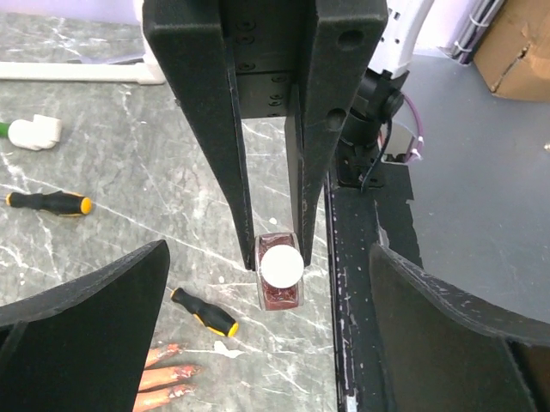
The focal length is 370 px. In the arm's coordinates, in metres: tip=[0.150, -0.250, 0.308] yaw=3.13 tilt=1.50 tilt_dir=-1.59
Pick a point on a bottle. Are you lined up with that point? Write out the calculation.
Bottle: pixel (278, 259)
Spot straight below the gripper: (256, 384)
Error right in the picture ~ 0.003 m
Error up in the picture ~ -0.011 m, after correcting for the viewing angle (in raw pixels, the point is above the landing spot)
Picture right, in the arm's axes = (cos(yaw), sin(yaw)) = (cos(3.13), sin(3.13)) = (-1.000, 0.012)
Picture up, in the arm's axes = (-sin(yaw), cos(yaw)) = (-0.012, -1.000)
Move = error right * picture right + error up * picture up = 0.003 * (-1.000, 0.012) + (-0.011) * (-0.012, -1.000) = (-0.003, 0.011) m
Goal = tip + move = (0.150, -0.250) + (-0.003, 0.011) = (0.147, -0.239) m
Distance to move = sqrt((-0.003)**2 + 0.011**2) = 0.011 m
Lined up (within 0.02 m)? 0.011 < 0.02, so yes
